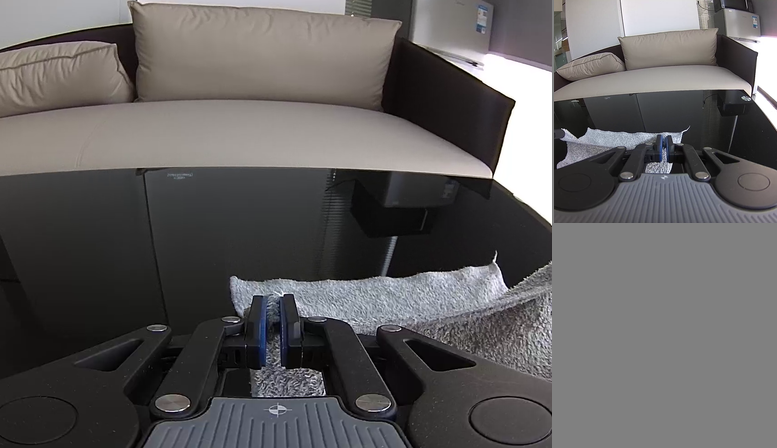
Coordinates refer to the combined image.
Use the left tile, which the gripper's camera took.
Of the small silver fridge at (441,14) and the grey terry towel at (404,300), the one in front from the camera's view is the grey terry towel.
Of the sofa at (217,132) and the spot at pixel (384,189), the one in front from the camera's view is the spot at pixel (384,189).
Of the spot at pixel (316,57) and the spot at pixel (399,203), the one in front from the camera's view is the spot at pixel (399,203).
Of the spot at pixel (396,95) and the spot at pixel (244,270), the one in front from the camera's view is the spot at pixel (244,270).
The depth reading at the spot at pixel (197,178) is 470 mm.
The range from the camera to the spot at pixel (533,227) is 416 mm.
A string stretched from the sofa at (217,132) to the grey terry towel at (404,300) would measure 615 mm.
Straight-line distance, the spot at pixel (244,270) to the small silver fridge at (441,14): 1530 mm.
